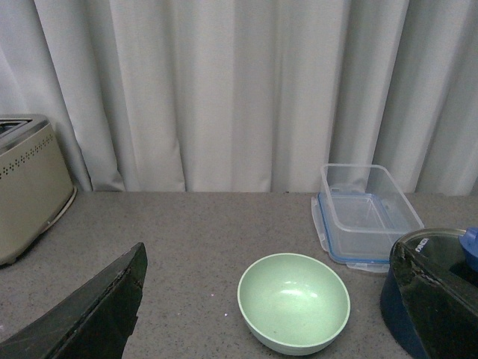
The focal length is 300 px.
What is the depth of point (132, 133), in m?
0.588
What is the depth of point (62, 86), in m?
0.530
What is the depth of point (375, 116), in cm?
57.2
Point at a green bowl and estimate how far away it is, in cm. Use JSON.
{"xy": [294, 301], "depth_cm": 41.0}
